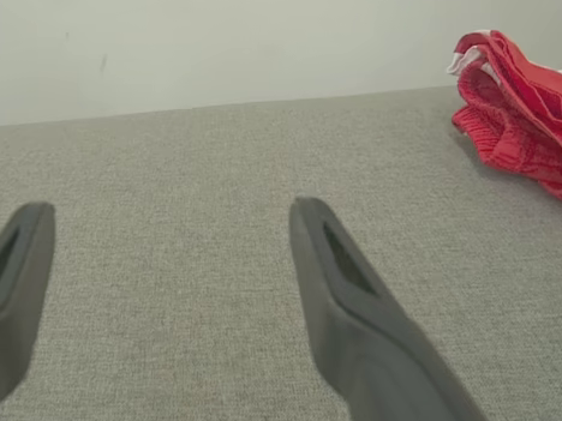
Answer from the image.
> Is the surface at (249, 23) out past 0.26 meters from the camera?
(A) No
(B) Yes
B
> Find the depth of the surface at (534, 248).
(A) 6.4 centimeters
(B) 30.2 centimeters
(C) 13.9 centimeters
B
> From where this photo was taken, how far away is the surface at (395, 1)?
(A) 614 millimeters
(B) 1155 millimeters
A
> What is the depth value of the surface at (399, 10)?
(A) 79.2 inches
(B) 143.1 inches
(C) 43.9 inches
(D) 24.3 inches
D
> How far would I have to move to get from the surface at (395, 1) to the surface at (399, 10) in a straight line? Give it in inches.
0.4 inches
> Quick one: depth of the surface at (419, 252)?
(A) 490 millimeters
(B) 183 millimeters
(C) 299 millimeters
C
